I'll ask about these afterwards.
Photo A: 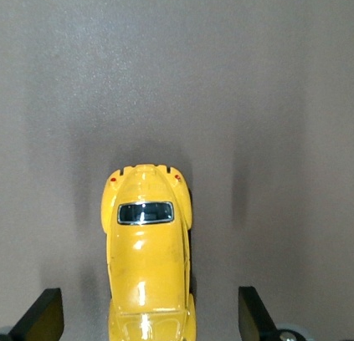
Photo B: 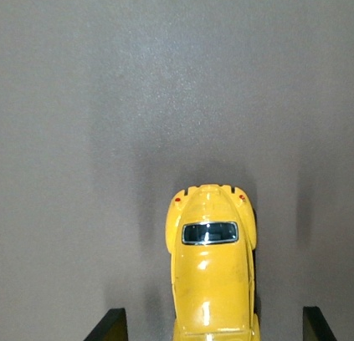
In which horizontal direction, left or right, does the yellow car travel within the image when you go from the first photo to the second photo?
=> Right.
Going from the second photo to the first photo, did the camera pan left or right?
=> Right.
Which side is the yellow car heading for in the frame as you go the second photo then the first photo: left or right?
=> Left.
